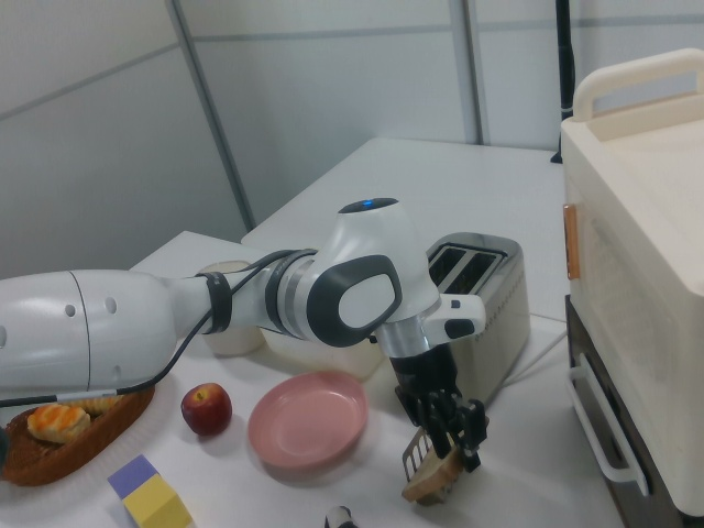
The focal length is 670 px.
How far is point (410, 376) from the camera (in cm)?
77.4
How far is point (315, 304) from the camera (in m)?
0.67
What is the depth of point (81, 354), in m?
0.53
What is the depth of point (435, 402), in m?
0.80
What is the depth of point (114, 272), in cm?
57.6
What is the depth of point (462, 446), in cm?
79.9
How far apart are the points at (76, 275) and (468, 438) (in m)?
0.47
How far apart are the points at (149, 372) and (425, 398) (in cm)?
37.1
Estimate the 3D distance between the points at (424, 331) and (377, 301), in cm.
8.8
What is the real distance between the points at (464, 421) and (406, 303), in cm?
15.9
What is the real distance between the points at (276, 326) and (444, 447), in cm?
29.4
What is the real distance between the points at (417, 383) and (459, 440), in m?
0.09
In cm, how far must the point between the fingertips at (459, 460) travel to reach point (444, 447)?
2.7
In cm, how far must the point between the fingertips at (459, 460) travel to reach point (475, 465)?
3.9
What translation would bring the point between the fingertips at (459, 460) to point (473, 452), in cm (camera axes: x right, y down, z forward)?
1.1, -2.1, -3.8
